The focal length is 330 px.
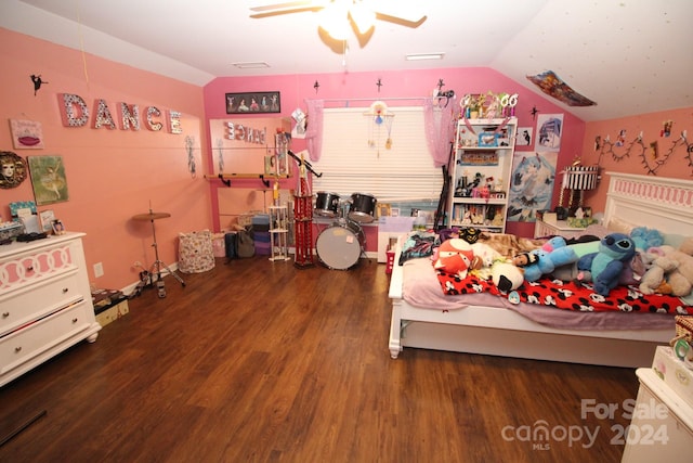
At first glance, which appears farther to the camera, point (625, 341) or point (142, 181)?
point (142, 181)

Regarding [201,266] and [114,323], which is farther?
[201,266]

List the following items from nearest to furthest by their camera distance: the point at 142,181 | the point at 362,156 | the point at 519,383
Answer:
the point at 519,383
the point at 142,181
the point at 362,156

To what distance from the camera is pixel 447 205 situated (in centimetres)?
432

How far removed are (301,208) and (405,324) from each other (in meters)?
2.22

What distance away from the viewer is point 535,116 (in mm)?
3969

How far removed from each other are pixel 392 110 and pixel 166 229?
10.3 feet

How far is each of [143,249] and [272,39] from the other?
2.56m

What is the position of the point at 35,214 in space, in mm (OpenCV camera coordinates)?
(-2367, -132, 2537)

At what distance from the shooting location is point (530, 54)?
9.95 ft

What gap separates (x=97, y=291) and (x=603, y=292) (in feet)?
13.1

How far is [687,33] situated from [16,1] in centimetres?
413

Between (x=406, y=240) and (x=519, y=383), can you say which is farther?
(x=406, y=240)

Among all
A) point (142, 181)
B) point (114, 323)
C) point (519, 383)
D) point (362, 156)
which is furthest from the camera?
point (362, 156)

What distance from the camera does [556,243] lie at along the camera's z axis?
2.57 metres

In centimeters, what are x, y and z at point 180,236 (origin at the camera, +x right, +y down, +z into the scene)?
(-202, 7, 405)

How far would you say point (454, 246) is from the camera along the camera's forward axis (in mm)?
2600

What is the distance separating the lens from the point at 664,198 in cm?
260

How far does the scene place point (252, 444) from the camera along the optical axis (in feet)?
5.65

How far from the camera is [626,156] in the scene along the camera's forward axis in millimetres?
3115

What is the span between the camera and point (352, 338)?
2674 millimetres

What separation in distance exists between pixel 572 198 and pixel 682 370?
125 inches

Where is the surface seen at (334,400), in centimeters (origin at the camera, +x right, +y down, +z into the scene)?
(-8, 102, 202)
